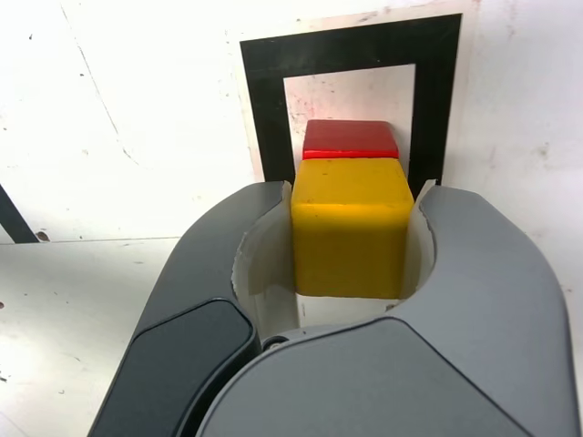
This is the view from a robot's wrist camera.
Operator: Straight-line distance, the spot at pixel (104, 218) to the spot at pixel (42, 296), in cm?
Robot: 11.2 centimetres.
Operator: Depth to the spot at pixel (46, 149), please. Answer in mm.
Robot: 205 millimetres.
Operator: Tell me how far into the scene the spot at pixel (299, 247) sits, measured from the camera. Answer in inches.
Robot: 4.7 inches.
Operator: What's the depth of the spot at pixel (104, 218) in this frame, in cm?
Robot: 23.1 centimetres.
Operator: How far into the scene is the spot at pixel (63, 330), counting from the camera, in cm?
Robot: 30.6 centimetres.
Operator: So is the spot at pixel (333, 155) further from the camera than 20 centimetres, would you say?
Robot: No.
